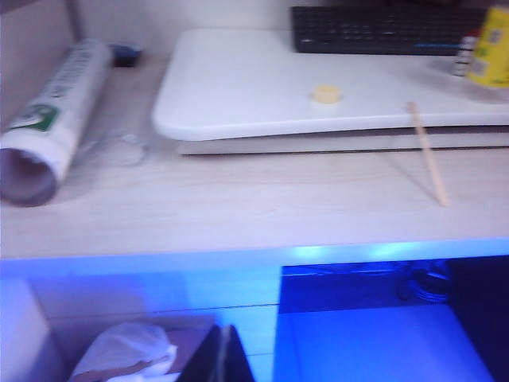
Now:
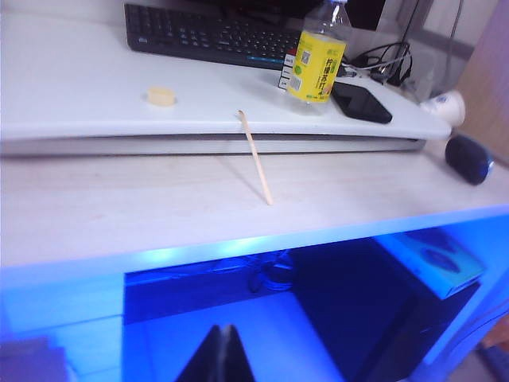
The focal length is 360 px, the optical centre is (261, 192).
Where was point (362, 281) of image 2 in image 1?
out of view
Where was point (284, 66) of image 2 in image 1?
[460, 50]
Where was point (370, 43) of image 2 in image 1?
out of view
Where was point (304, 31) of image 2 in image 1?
[494, 6]
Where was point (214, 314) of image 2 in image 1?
[361, 316]
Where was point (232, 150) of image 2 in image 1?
[399, 146]
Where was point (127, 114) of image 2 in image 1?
[294, 114]
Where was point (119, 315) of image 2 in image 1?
[275, 304]
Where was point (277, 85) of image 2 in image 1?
[451, 72]
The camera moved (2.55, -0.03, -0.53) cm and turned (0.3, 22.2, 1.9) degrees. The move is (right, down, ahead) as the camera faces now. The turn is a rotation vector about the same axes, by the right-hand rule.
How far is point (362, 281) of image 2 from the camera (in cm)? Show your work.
Same point in image 1: out of view, so can't triangulate
Estimated depth ≈ 98.7 cm
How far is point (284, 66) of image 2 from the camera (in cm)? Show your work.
Same point in image 1: (460, 50)
Lens distortion: small
Without the rotation = (460, 50) rotated by (-0.3, -22.2, -1.9) degrees = (299, 65)
Disparity in x = 299 - 284 = 15 px
Pixels from centre = 299 - 261 = 38 px
Depth = (focal length · move right - pixels from centre · move ahead) / disparity = (360 · 2.55 - 38 · (-0.53)) / 15 = (918 - (-20.14)) / 15 = 938.14 / 15 = 62.5 cm
